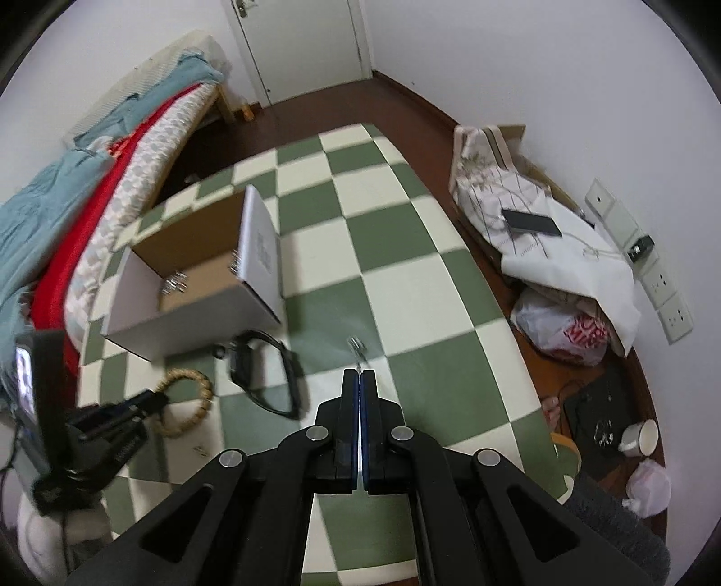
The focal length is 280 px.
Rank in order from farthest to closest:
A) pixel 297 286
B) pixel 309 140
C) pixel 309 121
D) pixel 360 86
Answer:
pixel 360 86
pixel 309 121
pixel 309 140
pixel 297 286

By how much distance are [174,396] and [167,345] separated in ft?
0.165

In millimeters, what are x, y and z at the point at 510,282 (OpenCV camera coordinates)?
(409, -65, 668)

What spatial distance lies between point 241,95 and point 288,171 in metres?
1.996

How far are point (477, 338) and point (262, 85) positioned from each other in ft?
7.498

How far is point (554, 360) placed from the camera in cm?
55.3

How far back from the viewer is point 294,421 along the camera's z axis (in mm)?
192

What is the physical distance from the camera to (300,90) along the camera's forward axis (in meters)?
1.649

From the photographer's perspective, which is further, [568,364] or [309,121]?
[309,121]

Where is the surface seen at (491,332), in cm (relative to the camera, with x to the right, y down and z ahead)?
(10.4, 2.1, 20.0)

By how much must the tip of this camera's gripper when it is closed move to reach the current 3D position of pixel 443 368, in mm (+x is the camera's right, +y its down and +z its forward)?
(61, 9, 65)

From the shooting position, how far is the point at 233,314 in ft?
0.662

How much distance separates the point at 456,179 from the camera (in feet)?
2.014

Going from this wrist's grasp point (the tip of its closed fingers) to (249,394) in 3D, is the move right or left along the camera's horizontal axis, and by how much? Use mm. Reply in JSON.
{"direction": "left", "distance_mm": 86}

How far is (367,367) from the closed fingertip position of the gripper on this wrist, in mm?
75

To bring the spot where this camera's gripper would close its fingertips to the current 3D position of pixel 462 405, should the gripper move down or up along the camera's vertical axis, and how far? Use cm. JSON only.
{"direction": "down", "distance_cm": 3.4}

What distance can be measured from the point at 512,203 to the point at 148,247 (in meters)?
0.717

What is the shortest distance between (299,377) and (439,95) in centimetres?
141.3

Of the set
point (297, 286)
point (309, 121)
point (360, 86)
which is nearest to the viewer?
point (297, 286)

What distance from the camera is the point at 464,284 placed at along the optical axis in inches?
8.81

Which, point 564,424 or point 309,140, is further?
point 564,424

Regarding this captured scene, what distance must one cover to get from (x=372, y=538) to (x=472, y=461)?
5.61 inches

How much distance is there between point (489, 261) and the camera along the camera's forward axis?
723 millimetres

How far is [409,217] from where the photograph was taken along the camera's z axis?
0.268m

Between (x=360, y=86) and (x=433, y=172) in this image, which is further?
(x=360, y=86)

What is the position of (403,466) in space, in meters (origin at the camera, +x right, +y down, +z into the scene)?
(0.013, 0.045, 0.068)

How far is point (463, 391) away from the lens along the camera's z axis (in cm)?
18.4
